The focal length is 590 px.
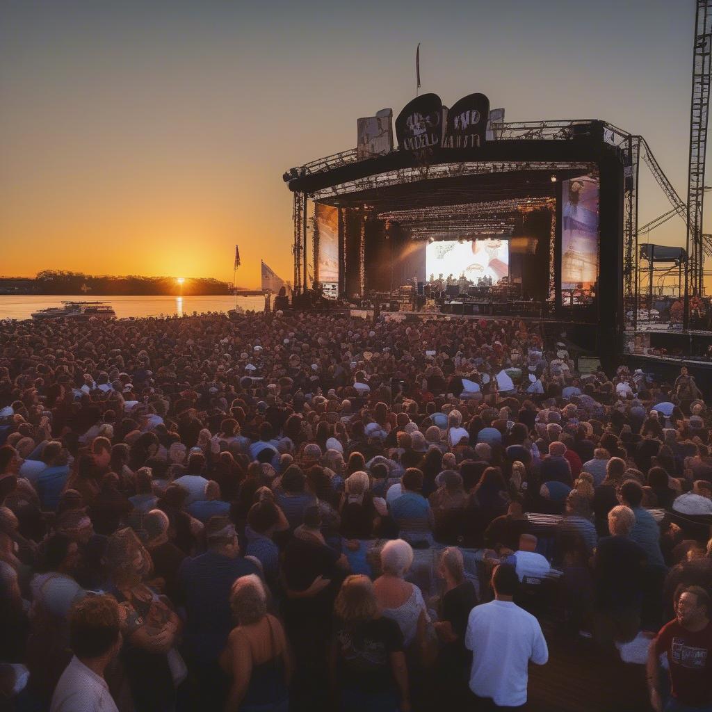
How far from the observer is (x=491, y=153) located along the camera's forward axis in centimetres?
2136

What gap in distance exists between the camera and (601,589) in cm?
429

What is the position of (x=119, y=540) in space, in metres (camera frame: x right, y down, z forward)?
(-1.30, 1.02, 3.26)

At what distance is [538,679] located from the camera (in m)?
4.38

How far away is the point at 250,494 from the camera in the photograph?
5.00 m

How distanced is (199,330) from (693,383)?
15689 millimetres

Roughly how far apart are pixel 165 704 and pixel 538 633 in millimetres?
2068

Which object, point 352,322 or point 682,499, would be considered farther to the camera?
point 352,322

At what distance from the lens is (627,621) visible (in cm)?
429

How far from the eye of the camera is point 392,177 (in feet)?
88.2

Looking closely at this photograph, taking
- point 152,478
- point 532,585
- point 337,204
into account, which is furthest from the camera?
point 337,204

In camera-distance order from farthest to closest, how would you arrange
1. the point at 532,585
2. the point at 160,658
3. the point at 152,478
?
the point at 152,478 > the point at 532,585 > the point at 160,658

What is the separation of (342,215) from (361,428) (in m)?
27.2

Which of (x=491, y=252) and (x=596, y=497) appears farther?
(x=491, y=252)

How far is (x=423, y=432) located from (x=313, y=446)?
233 centimetres

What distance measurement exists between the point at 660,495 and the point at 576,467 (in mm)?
1224

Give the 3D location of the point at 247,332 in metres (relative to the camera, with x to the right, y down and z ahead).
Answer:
(-3.75, -0.80, 20.39)

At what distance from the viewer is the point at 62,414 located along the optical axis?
8.62 metres

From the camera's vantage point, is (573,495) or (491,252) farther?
(491,252)

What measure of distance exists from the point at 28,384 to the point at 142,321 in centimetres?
1607

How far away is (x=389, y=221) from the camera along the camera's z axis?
35.8 metres

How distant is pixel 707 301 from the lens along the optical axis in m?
31.5

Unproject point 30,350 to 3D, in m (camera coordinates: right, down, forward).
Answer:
(-9.17, -0.17, 16.64)
